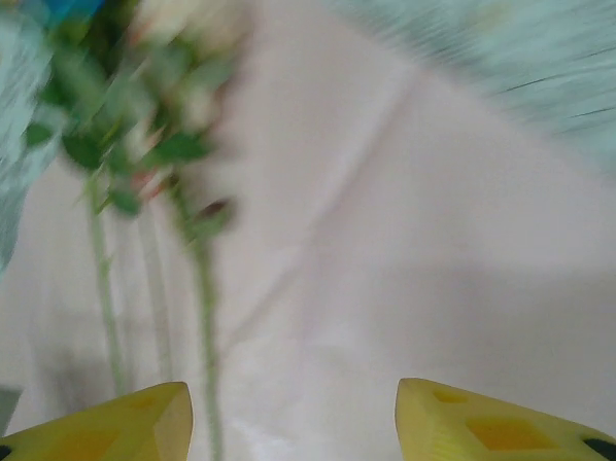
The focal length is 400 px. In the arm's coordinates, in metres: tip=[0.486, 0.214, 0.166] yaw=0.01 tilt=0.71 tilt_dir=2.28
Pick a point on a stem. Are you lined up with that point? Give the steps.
Stem: at (102, 259)
Going straight down, the gripper lands at: (420, 327)
Offset right in the picture: about -0.269 m
Offset up in the picture: about 0.049 m
Picture right, in the arm's axes = (cos(yaw), sin(yaw)) = (cos(0.01), sin(0.01)) = (1.000, 0.010)
Picture up, in the arm's axes = (-sin(yaw), cos(yaw)) = (-0.010, 1.000)
Move = offset right * picture right + offset up * picture up = -0.269 * (1.000, 0.010) + 0.049 * (-0.010, 1.000) = (-0.269, 0.046) m
Target = tip + move = (0.486, 0.214) + (-0.269, 0.046) = (0.217, 0.260) m
Length of the move = sqrt((-0.269)^2 + 0.046^2) = 0.273 m
Lined up (within 0.02 m)? 0.273 >= 0.02, so no
